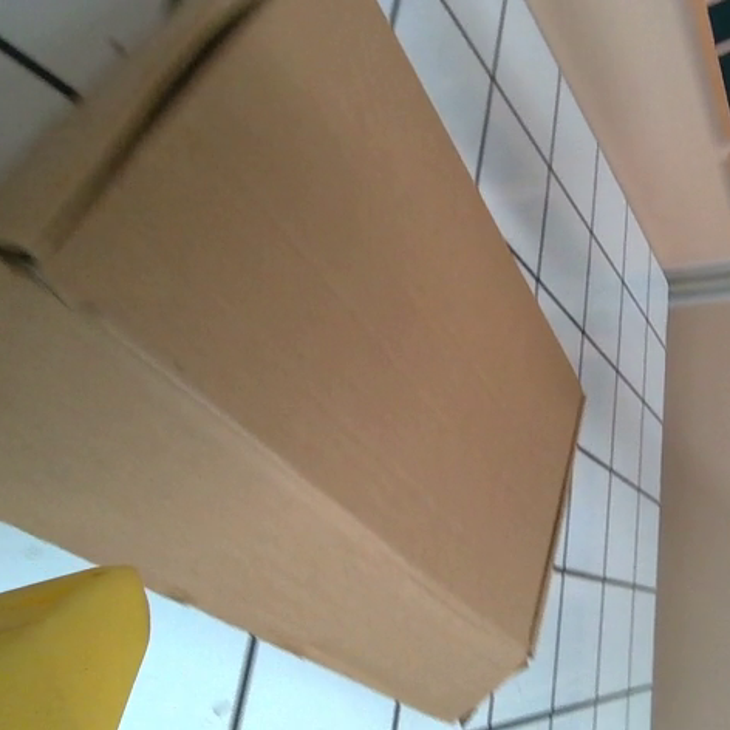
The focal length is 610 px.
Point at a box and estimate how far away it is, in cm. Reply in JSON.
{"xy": [259, 367], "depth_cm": 16.6}
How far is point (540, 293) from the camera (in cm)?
45.9
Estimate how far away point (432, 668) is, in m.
0.259
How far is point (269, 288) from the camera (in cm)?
17.1
